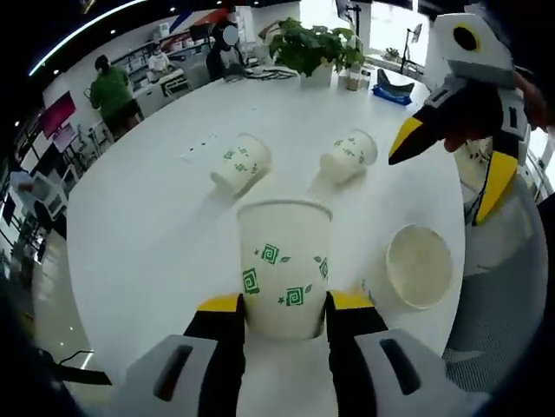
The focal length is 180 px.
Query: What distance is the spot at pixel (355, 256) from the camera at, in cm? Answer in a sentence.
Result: The z-distance from the camera to the spot at pixel (355, 256) is 22.3 centimeters.
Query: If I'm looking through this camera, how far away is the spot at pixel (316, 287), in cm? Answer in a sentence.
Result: The spot at pixel (316, 287) appears at a camera distance of 9.6 centimeters.
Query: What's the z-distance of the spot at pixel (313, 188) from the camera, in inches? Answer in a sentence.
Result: The camera is separated from the spot at pixel (313, 188) by 11.6 inches.
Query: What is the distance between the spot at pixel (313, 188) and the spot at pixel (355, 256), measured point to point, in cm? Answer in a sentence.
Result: The real-world distance between the spot at pixel (313, 188) and the spot at pixel (355, 256) is approximately 12.8 centimeters.
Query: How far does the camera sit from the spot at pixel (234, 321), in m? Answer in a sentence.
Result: Seen from the camera, the spot at pixel (234, 321) lies at a depth of 0.074 meters.
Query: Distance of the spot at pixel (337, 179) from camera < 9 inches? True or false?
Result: false
